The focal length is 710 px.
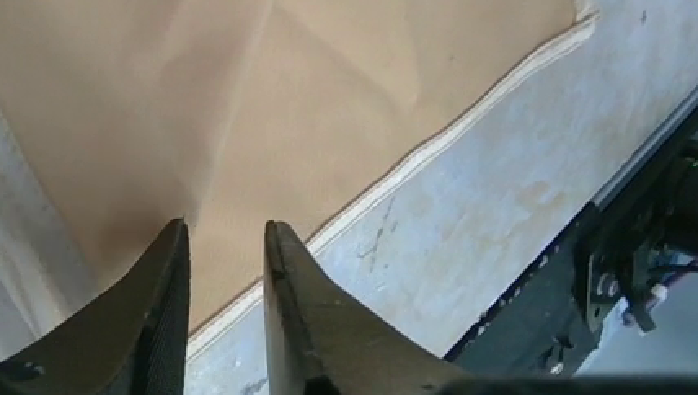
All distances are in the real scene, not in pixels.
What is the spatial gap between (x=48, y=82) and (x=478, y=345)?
0.26 m

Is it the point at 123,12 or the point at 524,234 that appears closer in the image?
the point at 123,12

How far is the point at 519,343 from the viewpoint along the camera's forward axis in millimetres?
384

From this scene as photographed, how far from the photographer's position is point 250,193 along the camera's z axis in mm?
195

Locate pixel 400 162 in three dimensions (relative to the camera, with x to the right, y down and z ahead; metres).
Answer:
(0.016, -0.012, 0.246)

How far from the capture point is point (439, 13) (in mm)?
234

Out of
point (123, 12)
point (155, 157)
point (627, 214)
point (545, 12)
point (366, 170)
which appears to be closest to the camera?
point (123, 12)

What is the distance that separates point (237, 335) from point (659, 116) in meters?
0.31

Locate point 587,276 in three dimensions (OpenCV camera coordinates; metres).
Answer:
(0.124, 0.041, 0.403)

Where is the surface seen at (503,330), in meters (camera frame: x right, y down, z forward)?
(0.072, 0.064, 0.365)

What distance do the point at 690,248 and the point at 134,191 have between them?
37.2cm

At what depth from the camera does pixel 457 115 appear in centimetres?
26.4

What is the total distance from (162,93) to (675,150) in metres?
0.37

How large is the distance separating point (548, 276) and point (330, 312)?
1.006 ft

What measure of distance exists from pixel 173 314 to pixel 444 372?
1.97 inches

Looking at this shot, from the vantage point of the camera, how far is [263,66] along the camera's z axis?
182 millimetres

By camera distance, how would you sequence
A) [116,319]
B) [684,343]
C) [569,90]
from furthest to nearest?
[684,343]
[569,90]
[116,319]

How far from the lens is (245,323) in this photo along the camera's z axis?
0.22 m

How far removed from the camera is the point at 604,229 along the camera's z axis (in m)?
0.41

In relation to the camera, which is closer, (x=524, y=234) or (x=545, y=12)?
(x=545, y=12)

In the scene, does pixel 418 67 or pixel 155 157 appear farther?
pixel 418 67

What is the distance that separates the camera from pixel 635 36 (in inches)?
14.36

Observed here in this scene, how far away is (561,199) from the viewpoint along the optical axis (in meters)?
0.37
